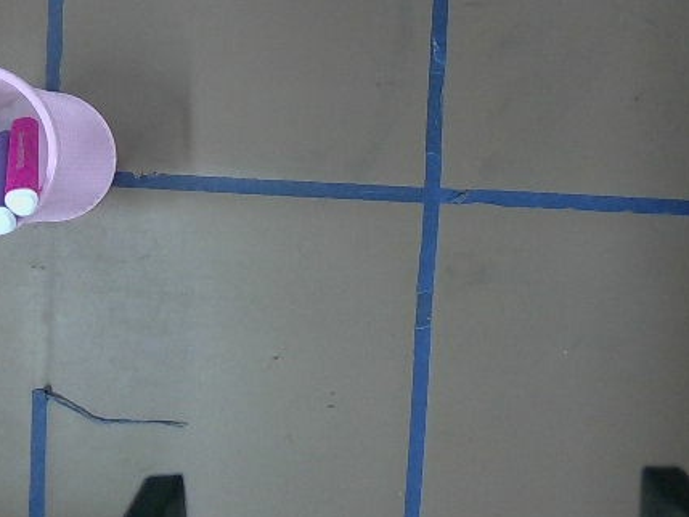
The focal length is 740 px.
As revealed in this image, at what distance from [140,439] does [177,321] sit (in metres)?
0.08

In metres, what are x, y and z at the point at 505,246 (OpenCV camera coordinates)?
(0.102, -0.008, 0.468)

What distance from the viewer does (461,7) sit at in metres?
0.45

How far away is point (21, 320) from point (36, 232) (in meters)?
0.06

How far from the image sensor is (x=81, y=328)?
0.49 metres

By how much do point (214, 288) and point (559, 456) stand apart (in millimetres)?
246

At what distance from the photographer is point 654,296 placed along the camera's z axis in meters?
0.47

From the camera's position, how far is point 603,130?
0.46 m

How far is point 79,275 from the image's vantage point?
48.3 centimetres

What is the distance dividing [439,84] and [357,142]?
0.06m

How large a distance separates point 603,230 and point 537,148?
66 millimetres

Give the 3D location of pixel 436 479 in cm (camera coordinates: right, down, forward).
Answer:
(5.9, 14.2, 48.7)

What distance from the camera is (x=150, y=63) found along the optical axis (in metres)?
0.47

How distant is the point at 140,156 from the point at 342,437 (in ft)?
0.73

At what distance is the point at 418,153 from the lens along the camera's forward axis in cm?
46.4

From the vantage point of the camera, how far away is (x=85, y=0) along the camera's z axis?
18.24 inches

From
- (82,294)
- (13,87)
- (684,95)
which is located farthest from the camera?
(82,294)

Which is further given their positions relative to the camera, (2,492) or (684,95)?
(2,492)

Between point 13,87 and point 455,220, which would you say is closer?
point 13,87

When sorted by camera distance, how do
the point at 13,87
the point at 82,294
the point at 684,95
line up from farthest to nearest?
the point at 82,294 > the point at 684,95 > the point at 13,87

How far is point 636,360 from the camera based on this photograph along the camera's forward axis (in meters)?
0.47

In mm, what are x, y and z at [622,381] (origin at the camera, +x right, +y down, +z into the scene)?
(177, 78, 474)

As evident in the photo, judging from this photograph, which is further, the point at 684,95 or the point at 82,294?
the point at 82,294
